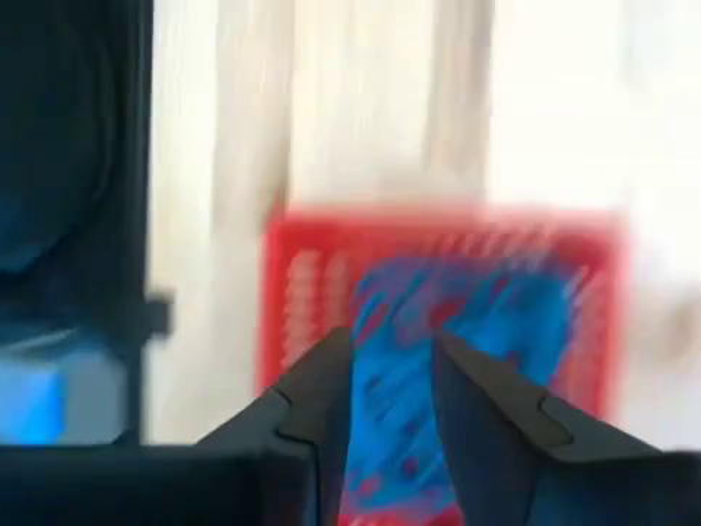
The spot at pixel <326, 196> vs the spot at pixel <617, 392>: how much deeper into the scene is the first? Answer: 45 mm.
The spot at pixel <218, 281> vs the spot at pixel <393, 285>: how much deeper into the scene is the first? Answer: 59 mm.
